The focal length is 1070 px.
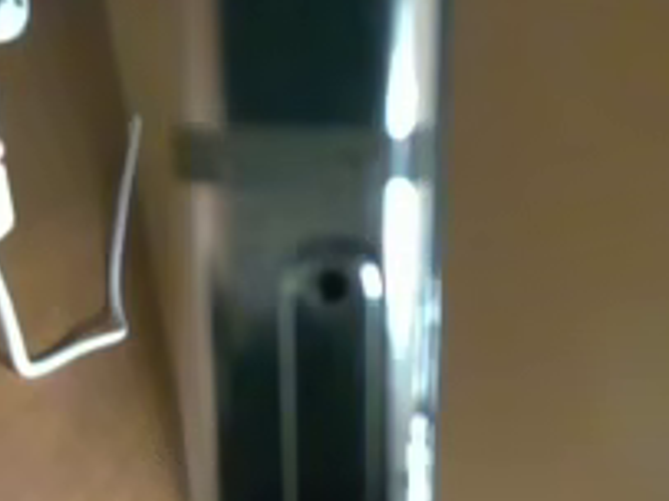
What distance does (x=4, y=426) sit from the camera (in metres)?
0.61

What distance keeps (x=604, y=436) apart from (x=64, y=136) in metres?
0.53

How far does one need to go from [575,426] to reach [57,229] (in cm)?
48.3

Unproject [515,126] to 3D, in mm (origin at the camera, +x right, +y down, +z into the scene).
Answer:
(152, -103, 894)

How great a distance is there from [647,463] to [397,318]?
3.101ft

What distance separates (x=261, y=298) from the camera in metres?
0.06

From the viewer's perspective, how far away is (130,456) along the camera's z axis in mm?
828

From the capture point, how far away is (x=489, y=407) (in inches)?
37.22

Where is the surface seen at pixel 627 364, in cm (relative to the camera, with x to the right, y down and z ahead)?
(25.5, 9.9, 92.6)

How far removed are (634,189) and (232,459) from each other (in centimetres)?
87.7

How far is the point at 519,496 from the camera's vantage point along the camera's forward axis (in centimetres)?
96.2

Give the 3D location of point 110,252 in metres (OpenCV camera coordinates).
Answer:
(-0.176, 0.002, 0.849)

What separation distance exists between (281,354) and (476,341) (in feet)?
2.91

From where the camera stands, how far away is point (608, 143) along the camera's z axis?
0.89 meters

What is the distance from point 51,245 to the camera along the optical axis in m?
0.72

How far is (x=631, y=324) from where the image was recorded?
36.16 inches

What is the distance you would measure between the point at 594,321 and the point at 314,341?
2.932 feet

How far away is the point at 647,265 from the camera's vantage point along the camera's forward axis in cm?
90.6
